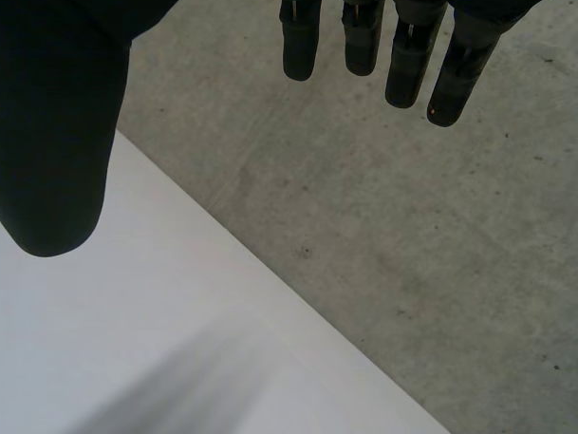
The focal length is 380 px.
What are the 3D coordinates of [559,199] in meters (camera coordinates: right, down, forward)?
(0.420, -0.027, 0.578)

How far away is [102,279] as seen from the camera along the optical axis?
43.5 centimetres

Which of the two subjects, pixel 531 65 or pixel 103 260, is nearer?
pixel 103 260

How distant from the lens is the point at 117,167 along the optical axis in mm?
675

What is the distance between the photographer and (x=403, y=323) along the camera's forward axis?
67.4 centimetres

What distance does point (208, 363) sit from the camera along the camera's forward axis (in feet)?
1.425

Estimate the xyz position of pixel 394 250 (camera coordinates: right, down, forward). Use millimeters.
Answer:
(186, 59, 665)

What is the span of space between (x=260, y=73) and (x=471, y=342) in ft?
2.010

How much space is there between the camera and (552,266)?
59.1cm

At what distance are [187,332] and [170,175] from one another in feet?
1.389

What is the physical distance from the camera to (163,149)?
2.583ft

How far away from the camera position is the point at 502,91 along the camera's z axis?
1.922 ft

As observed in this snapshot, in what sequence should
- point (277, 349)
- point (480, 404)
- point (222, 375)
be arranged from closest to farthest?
1. point (222, 375)
2. point (277, 349)
3. point (480, 404)

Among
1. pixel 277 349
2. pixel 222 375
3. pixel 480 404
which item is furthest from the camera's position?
pixel 480 404

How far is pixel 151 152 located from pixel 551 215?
75.1cm

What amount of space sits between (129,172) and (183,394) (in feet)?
1.470

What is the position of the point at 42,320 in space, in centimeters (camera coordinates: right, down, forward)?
(-23.4, 9.8, 35.2)

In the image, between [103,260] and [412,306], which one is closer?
[103,260]

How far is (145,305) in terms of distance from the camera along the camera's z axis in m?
0.448

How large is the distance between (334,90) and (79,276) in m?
0.499

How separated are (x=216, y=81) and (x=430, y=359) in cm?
65.7

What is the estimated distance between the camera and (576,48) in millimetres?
551

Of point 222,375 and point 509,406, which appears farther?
point 509,406
